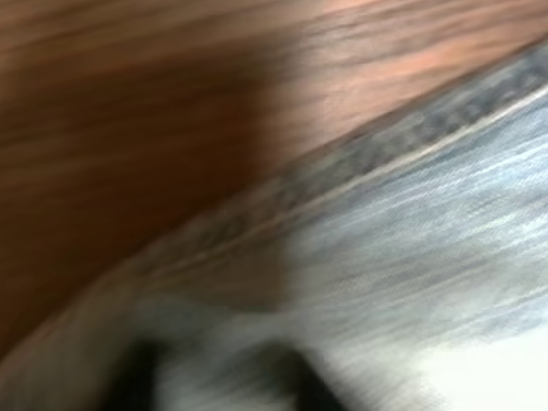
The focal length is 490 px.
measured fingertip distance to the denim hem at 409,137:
0.06 metres
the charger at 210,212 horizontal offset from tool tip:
Not in this picture
